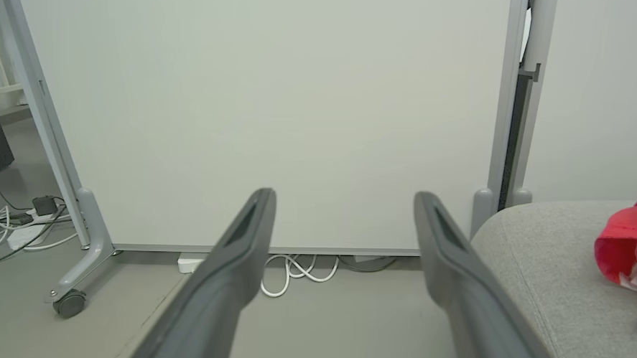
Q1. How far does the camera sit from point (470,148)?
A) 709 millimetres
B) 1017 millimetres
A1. A) 709 millimetres

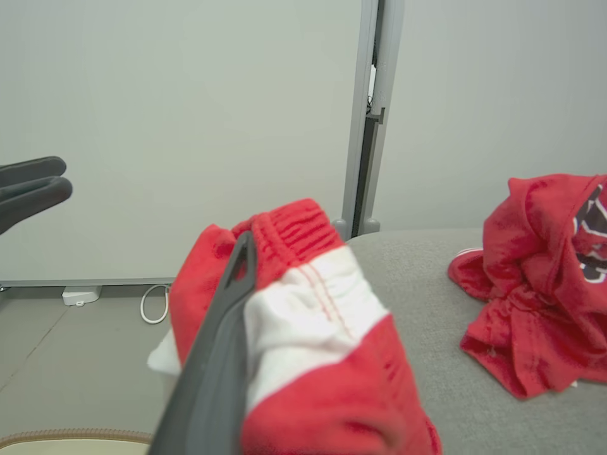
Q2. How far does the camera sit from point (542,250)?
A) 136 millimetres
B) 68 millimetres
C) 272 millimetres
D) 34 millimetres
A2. C) 272 millimetres

